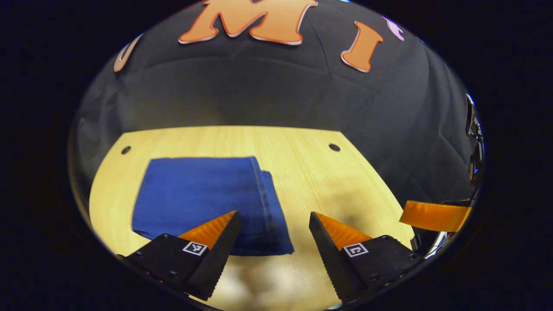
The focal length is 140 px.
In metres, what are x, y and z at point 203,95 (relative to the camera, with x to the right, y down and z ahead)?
(-0.243, -0.237, 0.372)

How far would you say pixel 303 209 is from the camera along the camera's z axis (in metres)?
0.29

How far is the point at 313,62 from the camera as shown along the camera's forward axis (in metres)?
0.34

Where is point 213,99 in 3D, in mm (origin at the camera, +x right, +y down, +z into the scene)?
(-211, -226, 393)

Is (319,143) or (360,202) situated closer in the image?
(360,202)

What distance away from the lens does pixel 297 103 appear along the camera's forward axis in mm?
479

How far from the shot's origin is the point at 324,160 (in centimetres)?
44.9

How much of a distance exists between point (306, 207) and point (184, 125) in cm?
55.5

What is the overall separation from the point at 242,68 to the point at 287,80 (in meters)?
0.15

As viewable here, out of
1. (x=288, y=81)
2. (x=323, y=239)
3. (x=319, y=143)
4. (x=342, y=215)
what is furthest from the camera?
(x=319, y=143)

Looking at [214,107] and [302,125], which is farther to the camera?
[302,125]

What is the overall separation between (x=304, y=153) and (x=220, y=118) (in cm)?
34.5

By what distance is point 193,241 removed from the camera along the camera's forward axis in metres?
0.08

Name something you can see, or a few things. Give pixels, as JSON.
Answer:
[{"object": "table", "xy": [311, 172]}, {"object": "folded jeans", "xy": [203, 194]}]

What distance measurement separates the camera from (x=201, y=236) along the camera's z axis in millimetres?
87

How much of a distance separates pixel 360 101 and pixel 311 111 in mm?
244

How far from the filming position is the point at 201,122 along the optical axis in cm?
47.2

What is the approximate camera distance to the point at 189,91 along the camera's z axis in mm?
342
